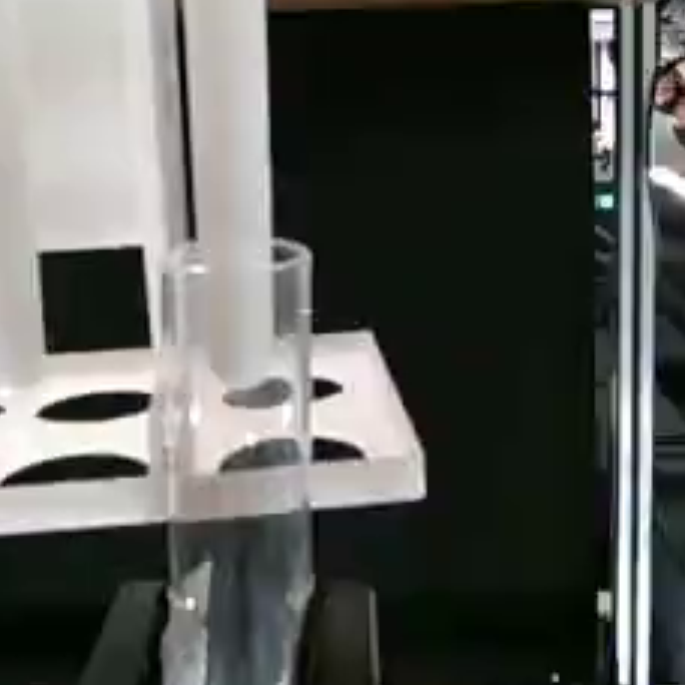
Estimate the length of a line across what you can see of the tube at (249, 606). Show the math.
Real span ≈ 1.6 cm
Edges: (169, 606), (304, 606)
Apparent span = 304 − 169 = 135 px
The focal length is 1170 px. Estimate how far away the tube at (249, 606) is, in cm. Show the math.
Depth = focal length × real span / apparent span = 1170 × 1.6 / 135 = 13.9 cm
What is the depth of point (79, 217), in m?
0.180
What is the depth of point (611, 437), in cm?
137.3
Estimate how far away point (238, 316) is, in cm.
13.6
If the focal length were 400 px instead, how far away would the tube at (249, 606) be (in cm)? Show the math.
Depth = focal length × real span / apparent span = 400 × 1.6 / 135 = 4.7 cm
